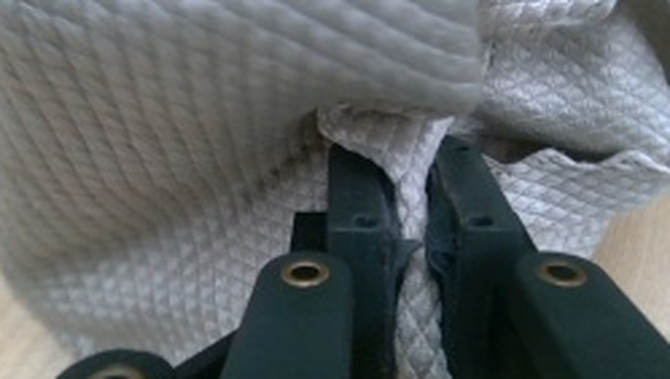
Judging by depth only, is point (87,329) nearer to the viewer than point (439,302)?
no
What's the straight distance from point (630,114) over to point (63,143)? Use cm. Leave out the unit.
9.0
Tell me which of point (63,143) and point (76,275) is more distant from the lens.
point (76,275)
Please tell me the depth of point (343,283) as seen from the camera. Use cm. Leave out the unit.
6.9
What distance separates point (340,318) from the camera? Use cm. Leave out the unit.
6.3
